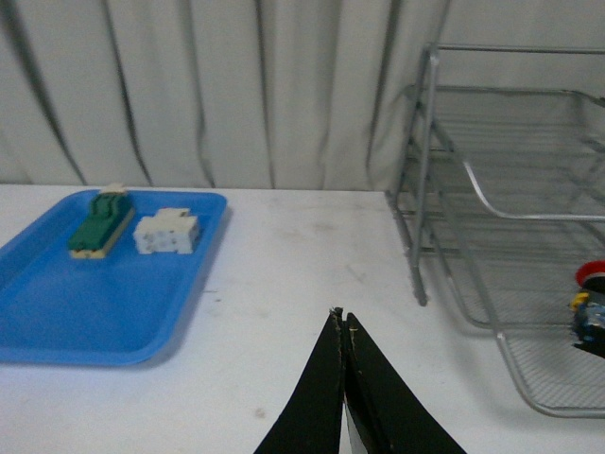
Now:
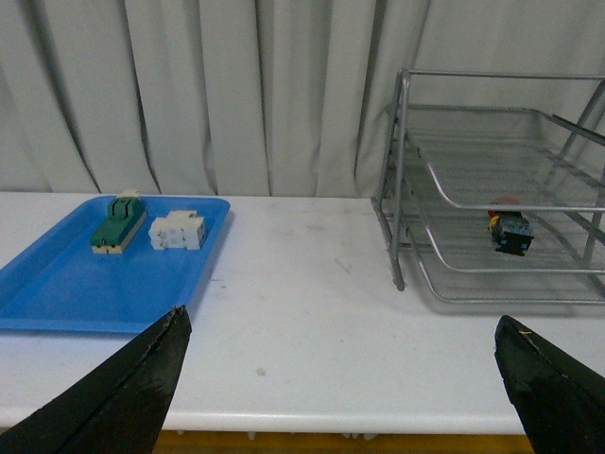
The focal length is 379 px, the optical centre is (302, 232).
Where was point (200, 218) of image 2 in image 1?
[193, 218]
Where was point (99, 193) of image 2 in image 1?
[83, 185]
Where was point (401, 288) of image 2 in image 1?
[423, 302]
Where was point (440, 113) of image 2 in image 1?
[467, 95]
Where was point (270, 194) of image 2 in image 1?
[273, 186]
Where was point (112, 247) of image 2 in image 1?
[93, 251]
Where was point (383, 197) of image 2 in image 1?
[399, 191]
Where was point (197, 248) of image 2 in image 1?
[189, 252]
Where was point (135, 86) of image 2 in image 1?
[117, 65]
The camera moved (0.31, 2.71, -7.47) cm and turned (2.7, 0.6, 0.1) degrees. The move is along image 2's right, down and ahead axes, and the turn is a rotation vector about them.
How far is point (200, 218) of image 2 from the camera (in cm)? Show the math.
Match in image 1: (193, 218)
Lens distortion: small
Corrected for the turn = (193, 218) rotated by (-2.7, -0.6, -0.1) degrees = (189, 236)
Shift in y = 236 - 218 = 18 px
Pixels from centre = 236 - 232 = 4 px
Depth = (focal length * move down - pixels from centre * move ahead) / shift = (379 * 2.71 - 4 * (-7.47)) / 18 = (1027.09 - (-29.88)) / 18 = 1056.97 / 18 = 58.7 cm
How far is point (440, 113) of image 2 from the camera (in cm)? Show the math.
Match in image 1: (467, 95)
Lens distortion: small
Corrected for the turn = (467, 95) rotated by (-2.7, -0.6, -0.1) degrees = (460, 115)
Shift in x = 460 - 440 = 20 px
Pixels from centre = 460 - 302 = 158 px
Depth = (focal length * move right - pixels from centre * move ahead) / shift = (379 * 0.31 - 158 * (-7.47)) / 20 = (117.49 - (-1180.26)) / 20 = 1297.75 / 20 = 64.9 cm
